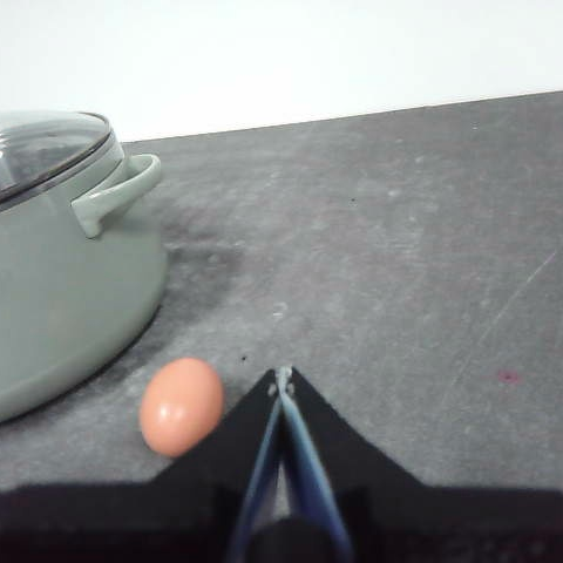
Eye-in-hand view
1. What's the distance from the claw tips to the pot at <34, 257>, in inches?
Looks like 8.3 in.
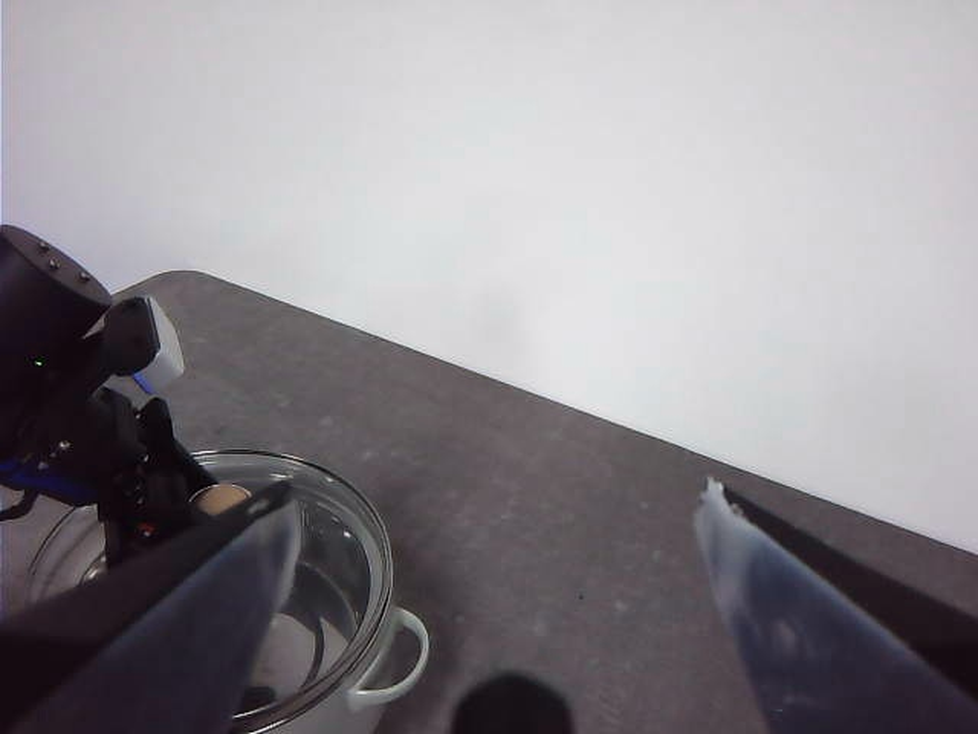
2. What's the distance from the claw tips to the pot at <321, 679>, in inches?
Looks like 14.4 in.
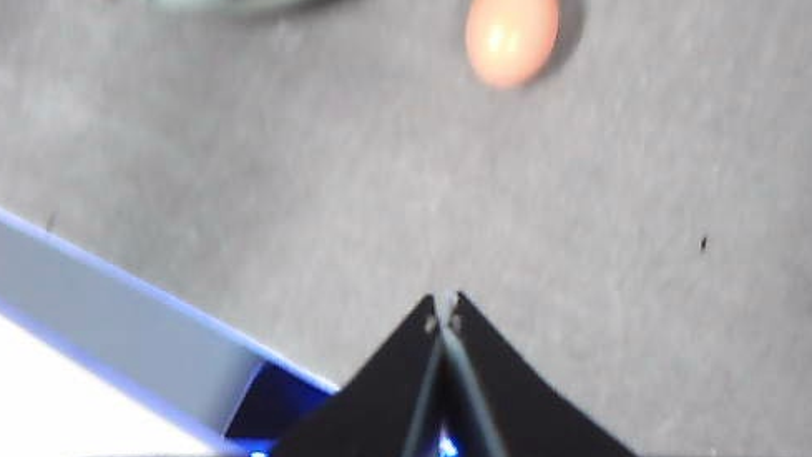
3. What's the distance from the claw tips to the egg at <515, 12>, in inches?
Looks like 9.0 in.
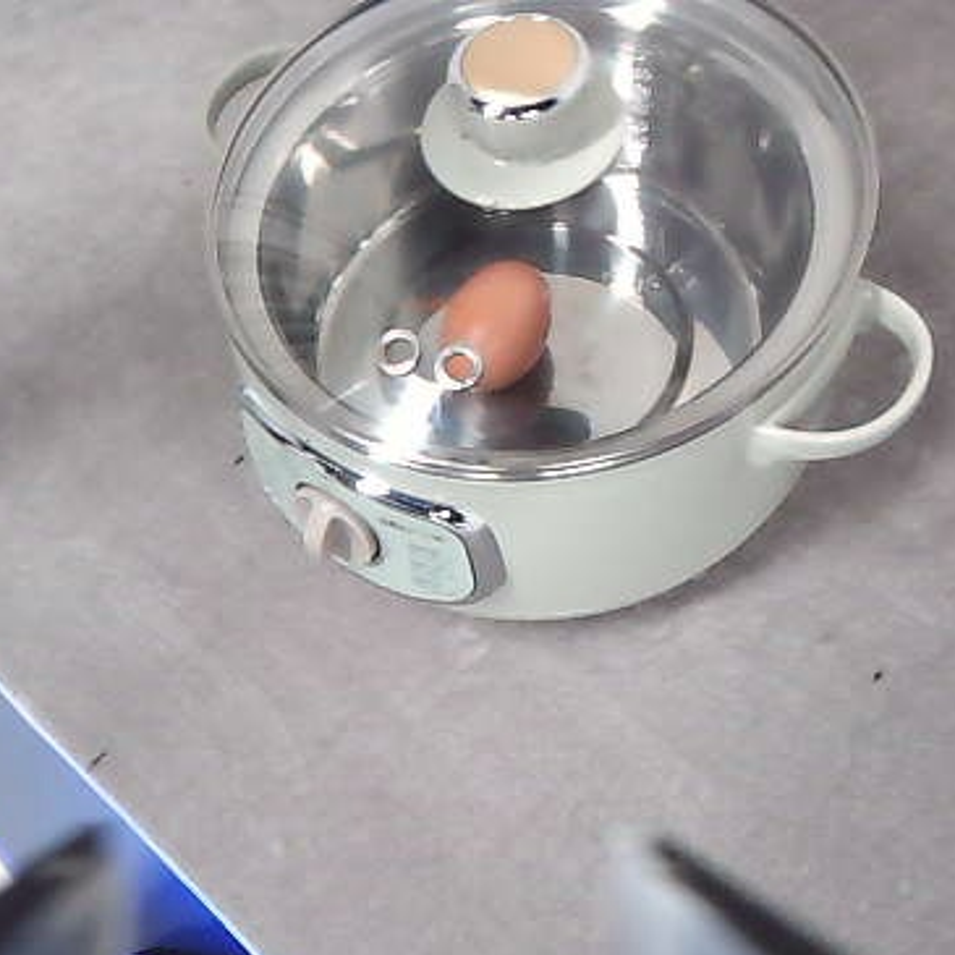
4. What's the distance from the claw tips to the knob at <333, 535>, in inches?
Looks like 12.2 in.
